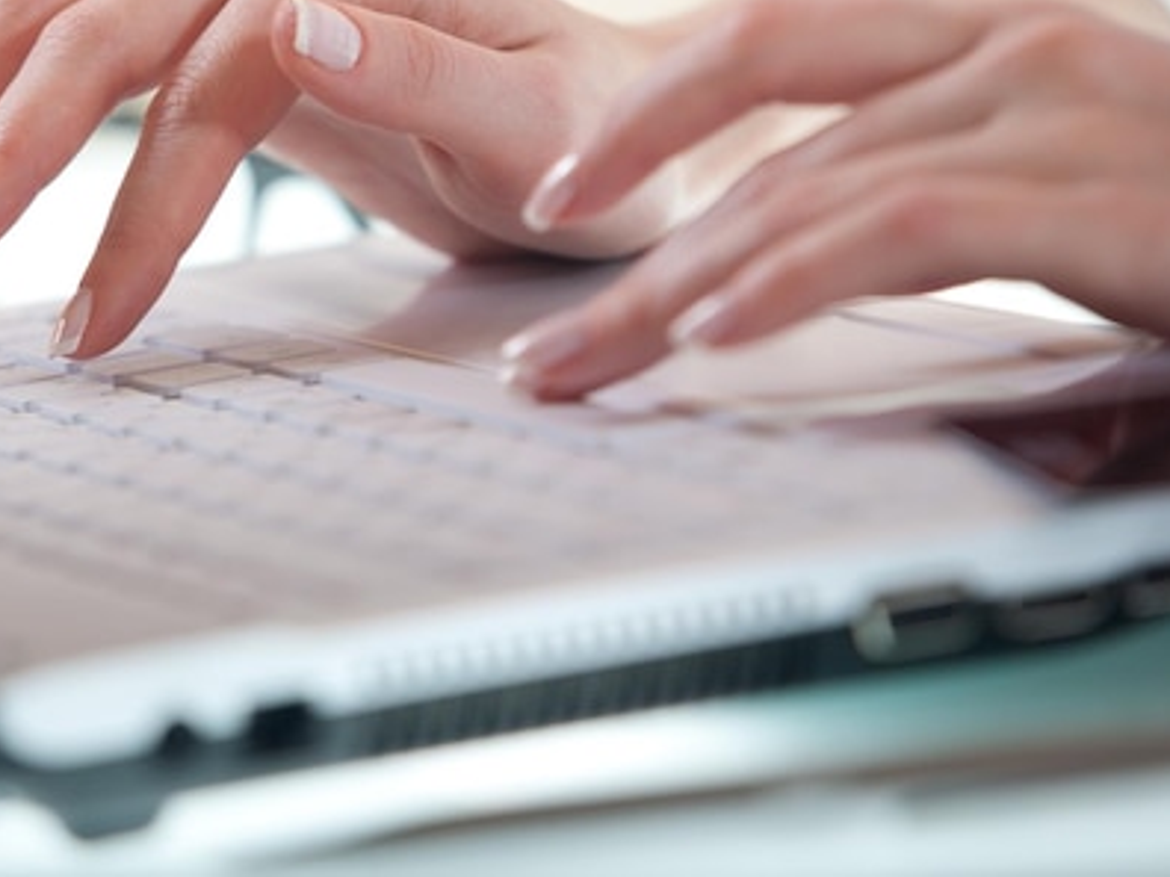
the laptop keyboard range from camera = 24.1 inches.
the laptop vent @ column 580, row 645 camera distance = 21.0 inches.
